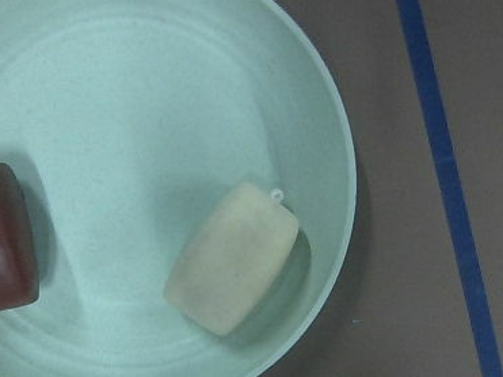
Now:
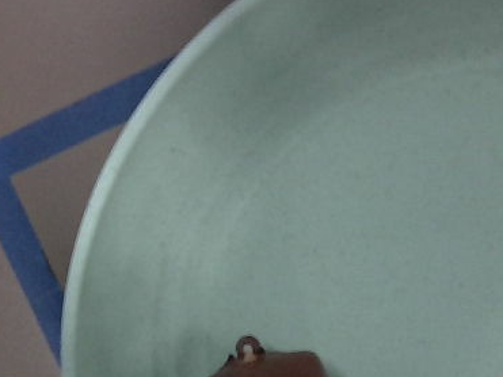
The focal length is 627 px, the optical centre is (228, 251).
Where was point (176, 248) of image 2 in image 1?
out of view
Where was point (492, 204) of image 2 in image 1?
[144, 110]
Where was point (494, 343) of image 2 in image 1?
[138, 189]
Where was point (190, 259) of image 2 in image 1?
out of view
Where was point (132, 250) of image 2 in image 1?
out of view
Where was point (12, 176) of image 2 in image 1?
out of view
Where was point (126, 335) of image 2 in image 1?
out of view
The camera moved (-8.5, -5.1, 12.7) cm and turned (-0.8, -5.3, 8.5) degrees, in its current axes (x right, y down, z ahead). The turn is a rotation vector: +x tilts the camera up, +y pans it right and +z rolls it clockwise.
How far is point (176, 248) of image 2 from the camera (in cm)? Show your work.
Same point in image 1: out of view, so can't triangulate
Depth by eye ≈ 15.4 cm
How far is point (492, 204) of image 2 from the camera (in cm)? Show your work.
Same point in image 1: (144, 110)
Lens distortion: small
Without the rotation = (144, 110) rotated by (0.8, 5.3, -8.5) degrees = (182, 112)
Disparity in x = 182 - 492 = -310 px
Pixels from centre = 182 - 228 = -46 px
Depth = (focal length · move right - pixels from centre · move ahead) / disparity = (627 · (-8.5) - (-46) · 12.7) / (-310) = (-5329.5 - (-584.2)) / (-310) = -4745.3 / (-310) = 15.3 cm
